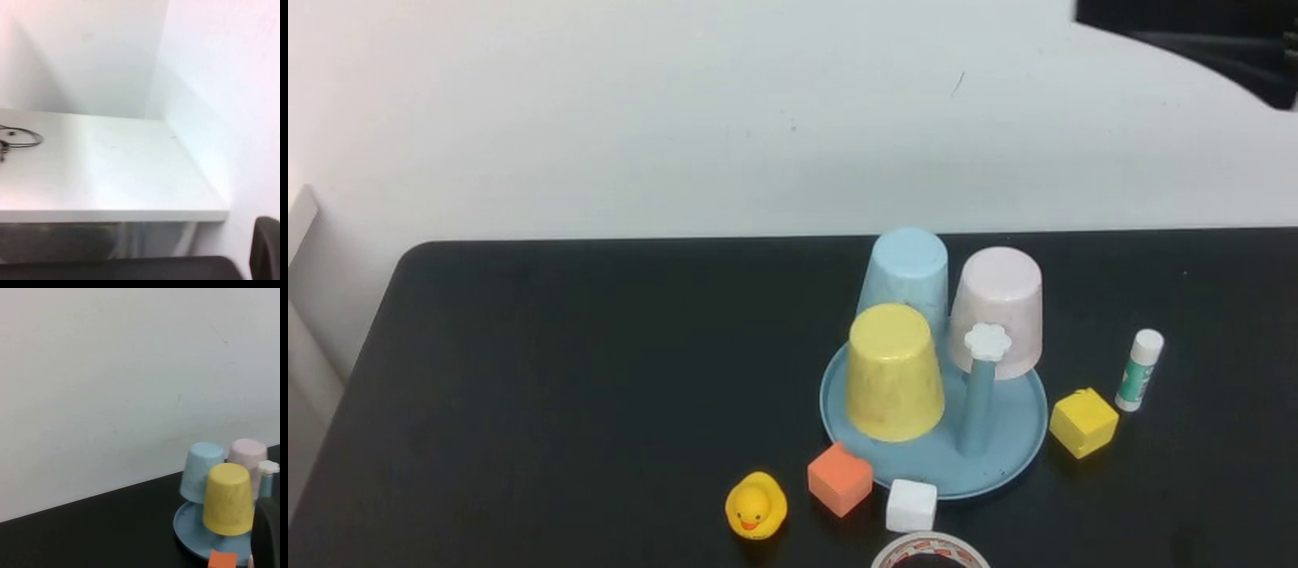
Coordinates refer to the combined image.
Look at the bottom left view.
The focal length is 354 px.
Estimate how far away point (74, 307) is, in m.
0.570
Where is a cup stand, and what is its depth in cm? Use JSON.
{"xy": [188, 527], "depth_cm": 61.4}
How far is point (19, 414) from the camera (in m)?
0.591
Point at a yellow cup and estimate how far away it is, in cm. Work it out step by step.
Position in the image: (227, 500)
Edges: (225, 536), (232, 463)
Size in the image = √((232 − 225)² + (536 − 463)²) = 73 px
True size ≈ 9.6 cm
Depth = focal length × true size / size in the image = 354 × 9.6 / 73 = 46.6 cm
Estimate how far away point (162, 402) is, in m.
0.719
